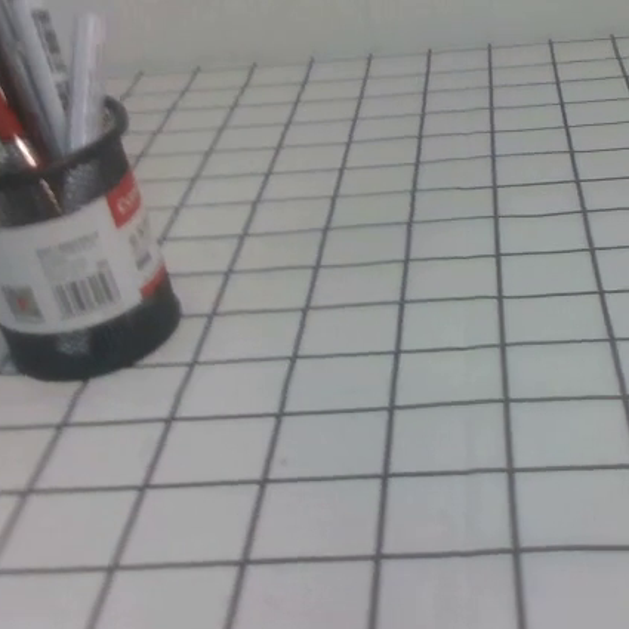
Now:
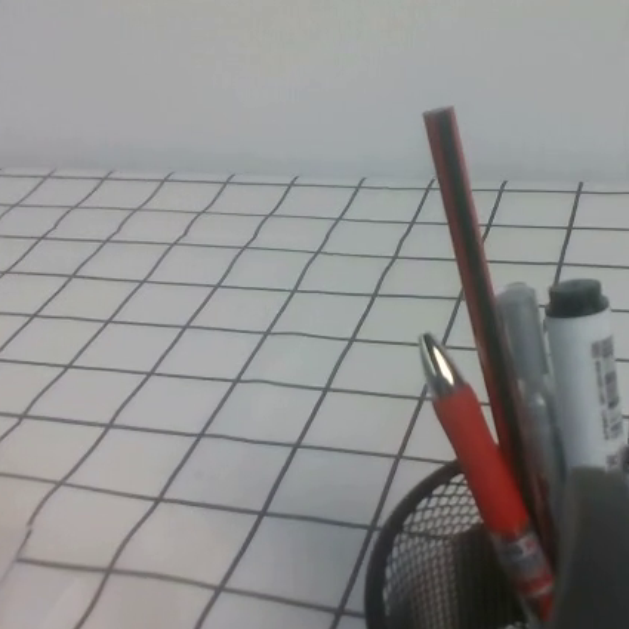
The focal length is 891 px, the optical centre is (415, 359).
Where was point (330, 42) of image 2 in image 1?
out of view
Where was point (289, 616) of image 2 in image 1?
out of view
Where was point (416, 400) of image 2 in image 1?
hidden
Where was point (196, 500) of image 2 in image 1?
out of view
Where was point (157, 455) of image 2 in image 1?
out of view
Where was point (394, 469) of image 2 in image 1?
hidden
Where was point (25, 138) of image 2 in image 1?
out of view
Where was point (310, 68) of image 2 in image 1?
out of view
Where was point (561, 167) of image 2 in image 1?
[188, 52]
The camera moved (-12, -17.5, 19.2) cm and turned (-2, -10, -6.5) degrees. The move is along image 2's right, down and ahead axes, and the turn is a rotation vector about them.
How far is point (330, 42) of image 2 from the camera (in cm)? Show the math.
In image 1: out of view, so can't triangulate
Depth by eye ~ 57.3 cm
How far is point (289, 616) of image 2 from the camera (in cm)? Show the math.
In image 1: out of view, so can't triangulate
Depth by eye ~ 33.6 cm
